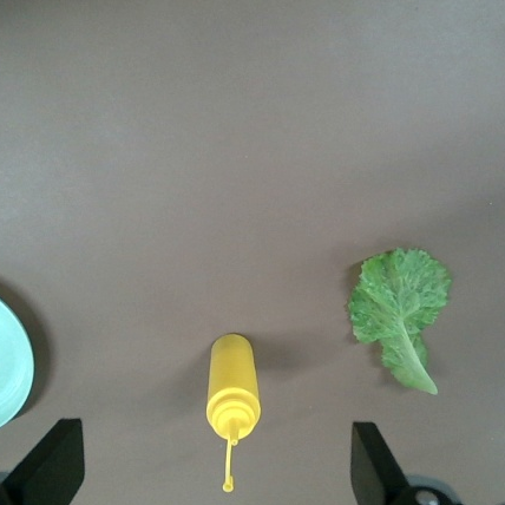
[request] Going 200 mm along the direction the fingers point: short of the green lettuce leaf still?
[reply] Yes
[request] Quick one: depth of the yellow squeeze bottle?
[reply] Its depth is about 399 mm.
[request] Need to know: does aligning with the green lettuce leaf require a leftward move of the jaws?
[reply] No
